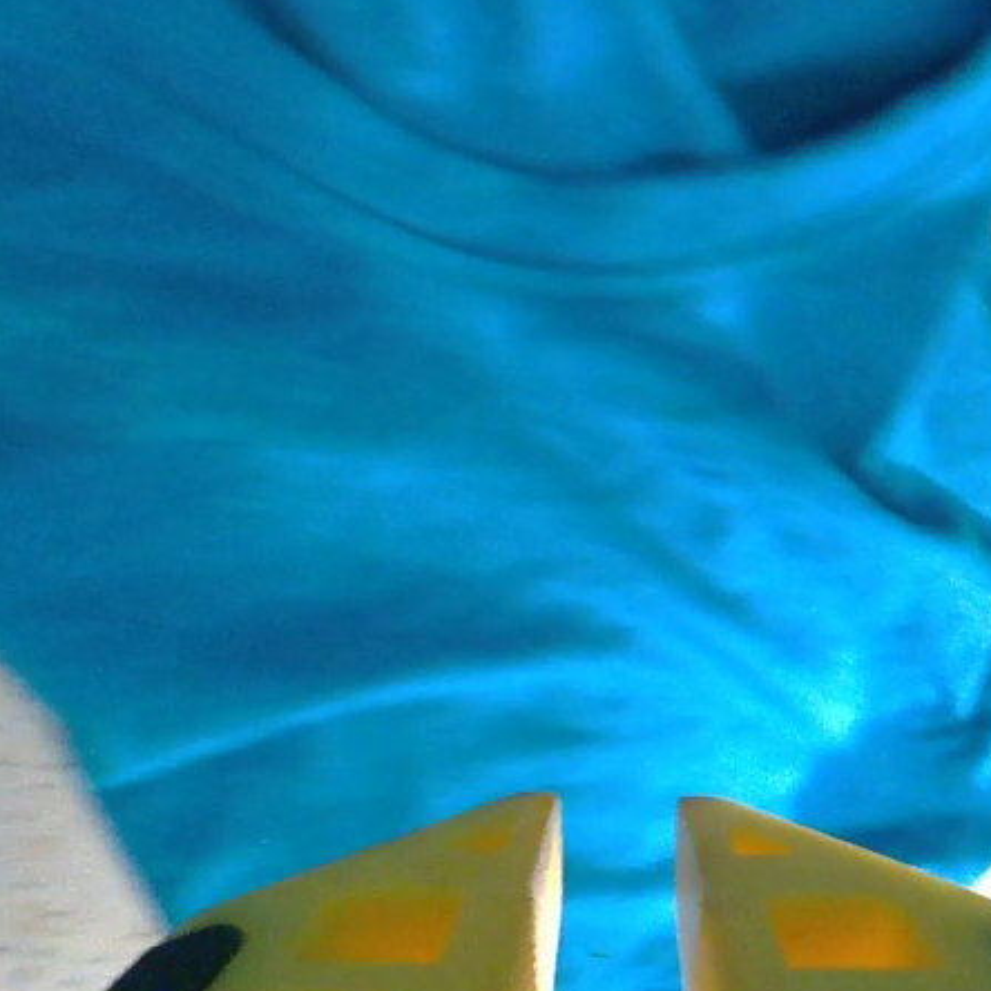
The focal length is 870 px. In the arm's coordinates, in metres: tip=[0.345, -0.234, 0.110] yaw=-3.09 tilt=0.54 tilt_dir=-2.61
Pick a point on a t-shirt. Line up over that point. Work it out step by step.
T-shirt: pixel (443, 400)
Going straight down, the gripper lands at: (410, 610)
Offset right in the picture ≈ 0.009 m
Offset up in the picture ≈ 0.040 m
Picture right, in the arm's axes = (cos(yaw), sin(yaw)) = (cos(-3.09), sin(-3.09)) = (-0.999, -0.052)
Picture up, in the arm's axes = (-sin(yaw), cos(yaw)) = (0.052, -0.999)
Move = offset right · picture right + offset up · picture up = 0.009 · (-0.999, -0.052) + 0.040 · (0.052, -0.999) = (-0.007, -0.040) m
New position = tip + move = (0.345, -0.234) + (-0.007, -0.040) = (0.338, -0.274) m
Length of the move = √((-0.007)² + (-0.040)²) = 0.041 m
Lined up to begin with (within 0.02 m)? 0.041 ≥ 0.02, so no
